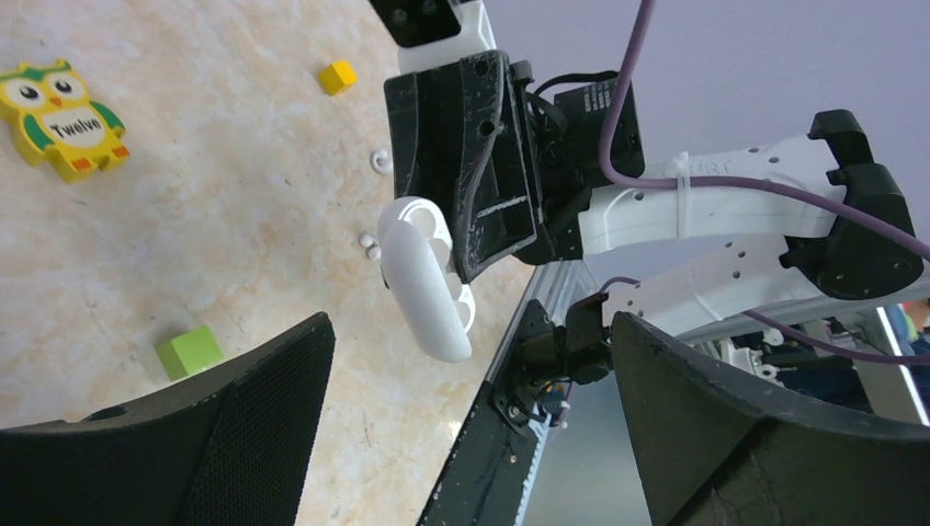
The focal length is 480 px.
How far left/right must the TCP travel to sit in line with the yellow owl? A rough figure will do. Left 10 inches.
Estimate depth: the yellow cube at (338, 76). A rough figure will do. Approx. 19 inches.
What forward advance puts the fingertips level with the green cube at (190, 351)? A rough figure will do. Approx. 3 inches.
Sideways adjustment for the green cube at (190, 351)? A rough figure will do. Left 7 inches.
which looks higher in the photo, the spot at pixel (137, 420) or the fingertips The fingertips.
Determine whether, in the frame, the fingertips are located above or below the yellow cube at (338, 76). Below.
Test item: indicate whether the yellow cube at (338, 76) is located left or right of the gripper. Left.
